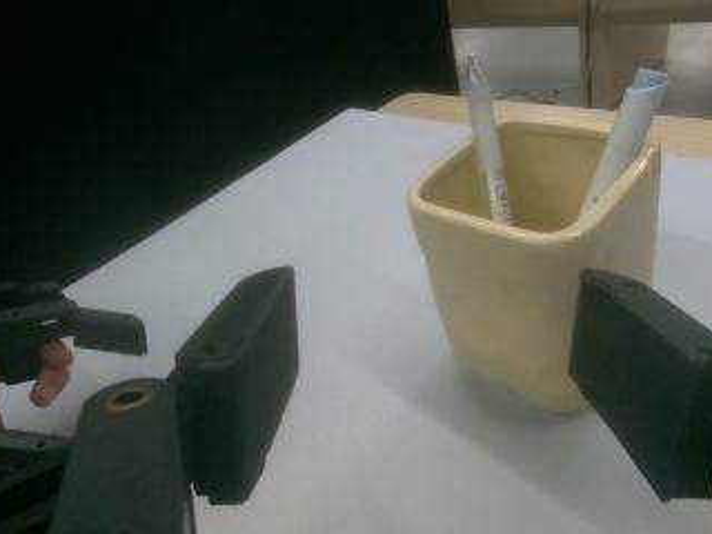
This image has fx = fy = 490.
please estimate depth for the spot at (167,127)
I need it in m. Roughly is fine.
1.11 metres from the camera.
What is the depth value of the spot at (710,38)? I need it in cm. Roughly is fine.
Maybe 194 centimetres.
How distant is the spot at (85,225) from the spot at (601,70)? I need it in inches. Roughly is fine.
Estimated: 64 inches.
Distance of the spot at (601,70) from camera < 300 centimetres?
Yes.
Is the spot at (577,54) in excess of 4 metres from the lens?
No.
